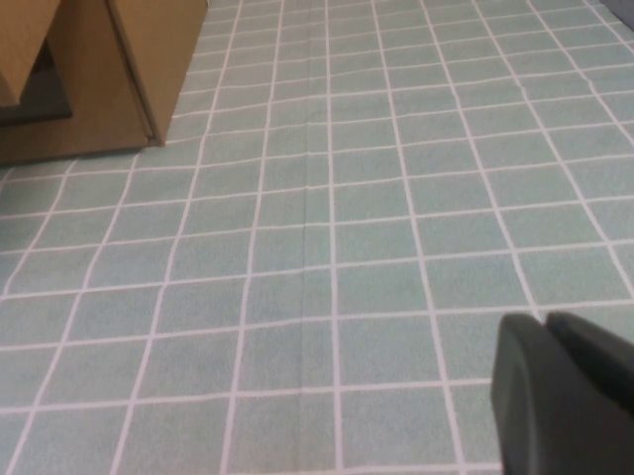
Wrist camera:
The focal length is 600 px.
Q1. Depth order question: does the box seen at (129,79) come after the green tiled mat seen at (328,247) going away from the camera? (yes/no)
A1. Yes.

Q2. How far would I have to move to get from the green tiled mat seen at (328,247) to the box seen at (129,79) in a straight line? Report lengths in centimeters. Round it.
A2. Looks like 19 cm.

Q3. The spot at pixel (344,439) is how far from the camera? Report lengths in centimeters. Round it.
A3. Approximately 25 cm.

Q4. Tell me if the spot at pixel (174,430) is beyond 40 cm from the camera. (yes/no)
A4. No.

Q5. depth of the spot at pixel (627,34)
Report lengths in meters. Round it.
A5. About 0.50 m.

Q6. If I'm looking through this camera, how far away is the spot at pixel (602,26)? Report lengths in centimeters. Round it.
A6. 52 cm or so.

